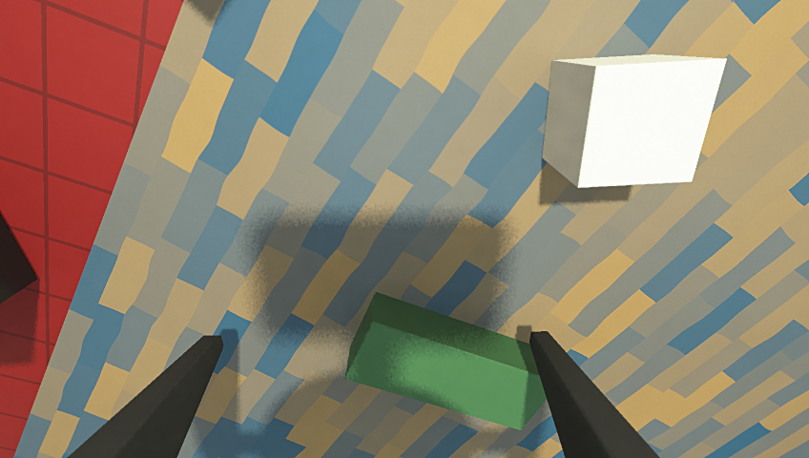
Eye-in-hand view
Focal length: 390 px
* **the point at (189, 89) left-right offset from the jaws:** Left by 0.054 m
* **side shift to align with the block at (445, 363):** Right by 0.025 m
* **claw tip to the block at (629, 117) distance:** 0.102 m
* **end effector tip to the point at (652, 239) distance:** 0.105 m
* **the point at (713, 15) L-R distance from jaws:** Right by 0.096 m
